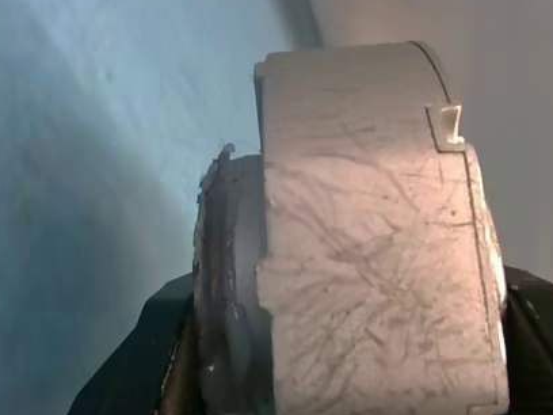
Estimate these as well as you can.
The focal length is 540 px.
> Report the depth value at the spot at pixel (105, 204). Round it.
Roughly 15cm.
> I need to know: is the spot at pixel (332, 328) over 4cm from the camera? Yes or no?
Yes.
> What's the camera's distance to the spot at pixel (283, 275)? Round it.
Roughly 7cm.
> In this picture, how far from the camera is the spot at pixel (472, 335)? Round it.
Roughly 6cm.
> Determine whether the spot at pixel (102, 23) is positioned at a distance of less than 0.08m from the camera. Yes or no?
No.
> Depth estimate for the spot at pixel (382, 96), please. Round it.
Roughly 8cm.
